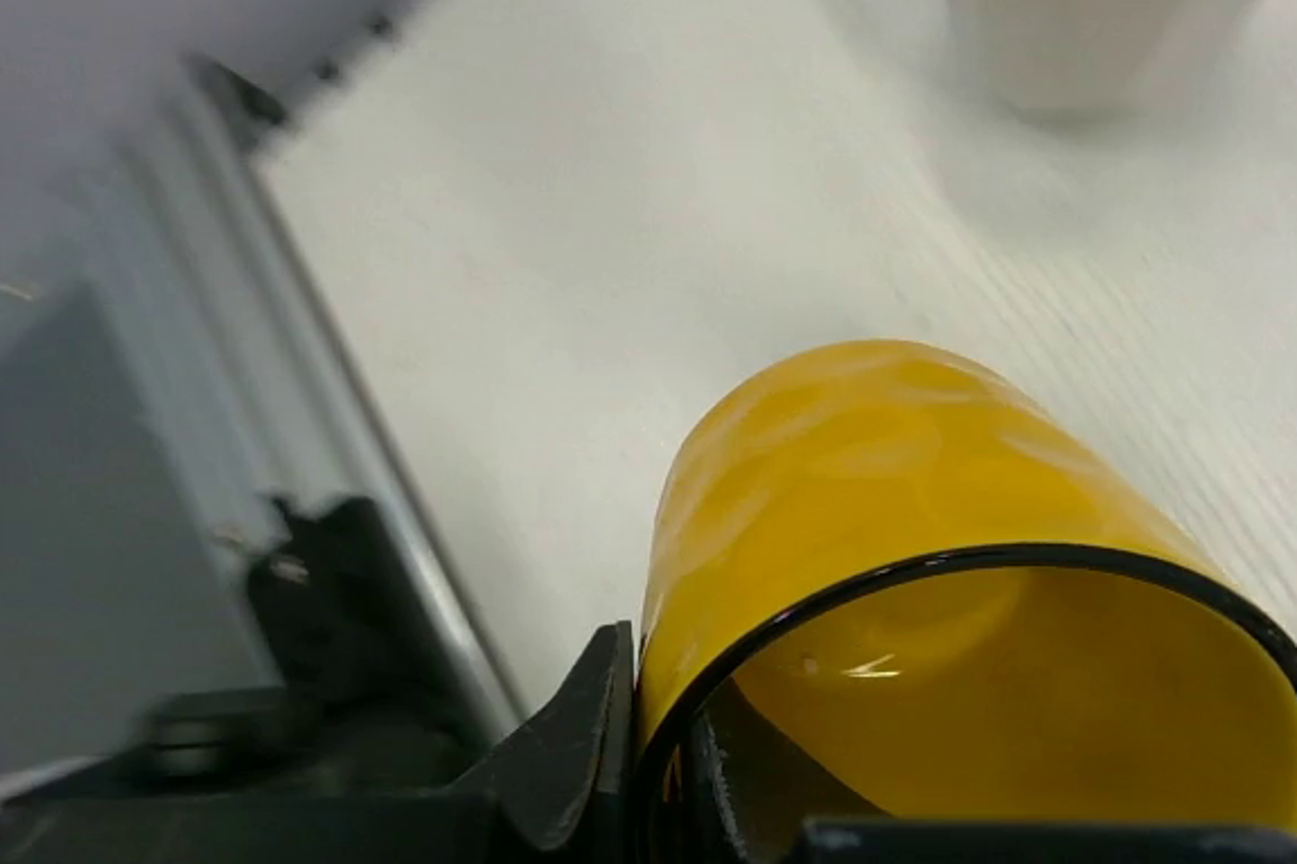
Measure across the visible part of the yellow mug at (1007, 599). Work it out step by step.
Physical size ≈ 6.1 cm
Endpoints: (641, 655), (1212, 569)
Apparent size = √((1212 - 641)² + (655 - 569)²) = 577 px
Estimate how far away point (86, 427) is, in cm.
38.8
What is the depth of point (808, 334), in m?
0.282
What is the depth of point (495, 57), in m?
0.316
